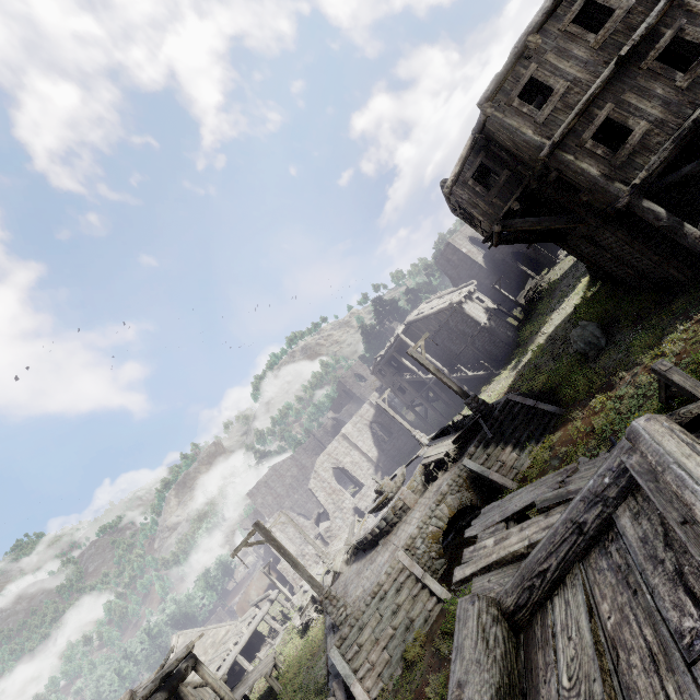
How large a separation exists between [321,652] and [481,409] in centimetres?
1480

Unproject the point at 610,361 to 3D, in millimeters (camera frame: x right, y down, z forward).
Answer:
(9974, 439, 13383)

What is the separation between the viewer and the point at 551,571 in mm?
2805

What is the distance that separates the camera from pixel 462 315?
3184cm

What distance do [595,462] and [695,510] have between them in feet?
13.3

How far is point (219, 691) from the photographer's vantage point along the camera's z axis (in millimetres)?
15977

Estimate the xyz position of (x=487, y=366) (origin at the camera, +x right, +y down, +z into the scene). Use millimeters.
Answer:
(11839, 1462, 30188)

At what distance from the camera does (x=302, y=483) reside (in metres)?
56.5

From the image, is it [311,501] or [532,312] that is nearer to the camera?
[532,312]

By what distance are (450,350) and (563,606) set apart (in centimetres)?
3276

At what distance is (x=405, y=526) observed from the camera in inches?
588

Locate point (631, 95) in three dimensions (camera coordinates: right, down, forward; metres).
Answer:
(8.47, -7.65, 10.53)

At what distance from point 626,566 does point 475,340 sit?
103 ft

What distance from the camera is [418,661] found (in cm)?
1001

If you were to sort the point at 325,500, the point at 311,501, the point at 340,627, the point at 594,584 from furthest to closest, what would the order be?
1. the point at 311,501
2. the point at 325,500
3. the point at 340,627
4. the point at 594,584

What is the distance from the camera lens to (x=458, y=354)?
33750 millimetres

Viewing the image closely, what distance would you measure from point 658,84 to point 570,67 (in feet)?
8.27

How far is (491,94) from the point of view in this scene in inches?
469

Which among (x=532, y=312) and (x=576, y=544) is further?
(x=532, y=312)

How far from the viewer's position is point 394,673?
34.5 feet

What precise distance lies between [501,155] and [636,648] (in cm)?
1582

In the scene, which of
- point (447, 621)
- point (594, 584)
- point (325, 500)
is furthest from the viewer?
point (325, 500)

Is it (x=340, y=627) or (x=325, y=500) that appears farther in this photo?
(x=325, y=500)
